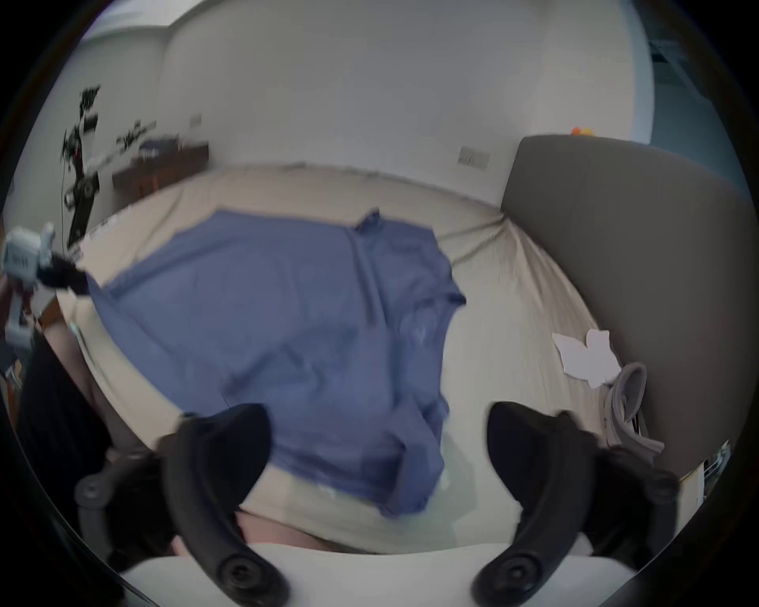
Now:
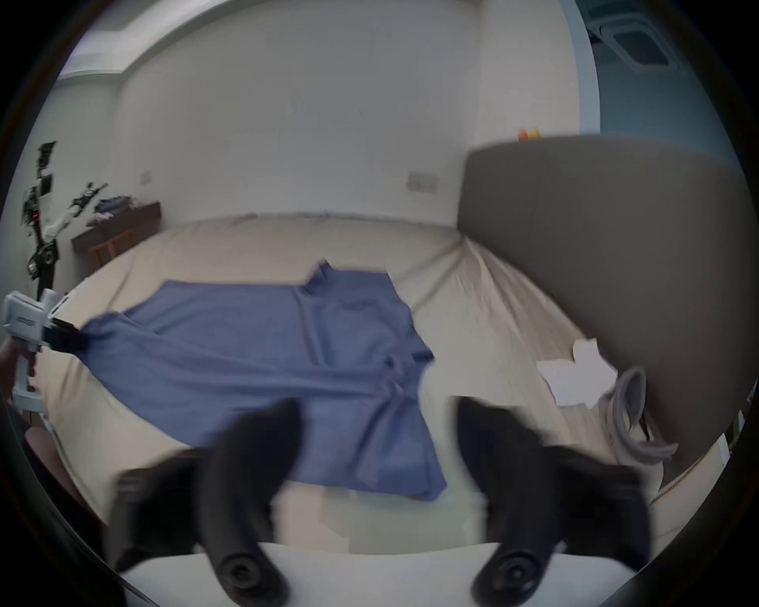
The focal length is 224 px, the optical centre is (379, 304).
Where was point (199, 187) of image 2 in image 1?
[250, 132]
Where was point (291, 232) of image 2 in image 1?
[342, 183]
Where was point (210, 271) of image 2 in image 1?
[263, 205]
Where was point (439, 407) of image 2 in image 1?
[466, 341]
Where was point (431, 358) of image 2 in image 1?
[463, 302]
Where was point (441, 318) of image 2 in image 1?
[475, 276]
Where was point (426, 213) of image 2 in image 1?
[472, 189]
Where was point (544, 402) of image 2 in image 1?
[554, 365]
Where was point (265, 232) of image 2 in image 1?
[316, 180]
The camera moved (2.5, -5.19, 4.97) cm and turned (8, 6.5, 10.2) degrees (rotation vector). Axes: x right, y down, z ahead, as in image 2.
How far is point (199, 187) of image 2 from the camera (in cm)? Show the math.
Same point in image 1: (250, 132)
Lens distortion: too large to triangulate
Depth by eye: about 110.3 cm
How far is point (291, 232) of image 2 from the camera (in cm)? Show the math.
Same point in image 1: (342, 183)
Lens distortion: too large to triangulate
Depth by eye: about 83.7 cm
